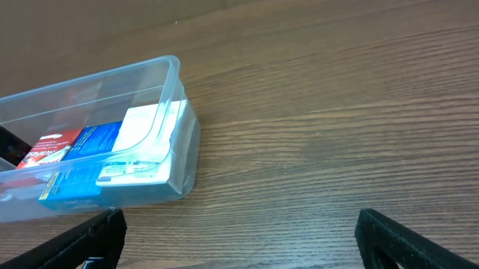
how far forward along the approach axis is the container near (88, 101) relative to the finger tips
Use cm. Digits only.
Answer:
22.7
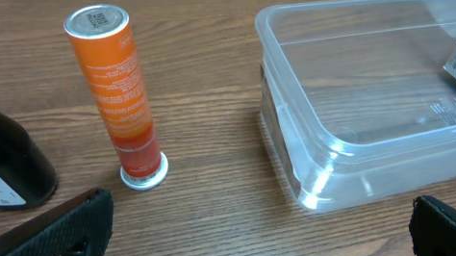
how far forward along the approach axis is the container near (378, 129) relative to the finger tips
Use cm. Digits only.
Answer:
17.5
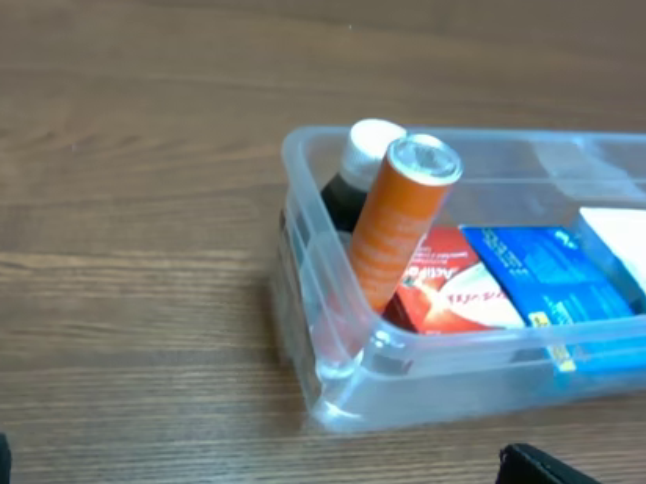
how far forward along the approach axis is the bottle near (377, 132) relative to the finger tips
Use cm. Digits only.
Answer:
16.5
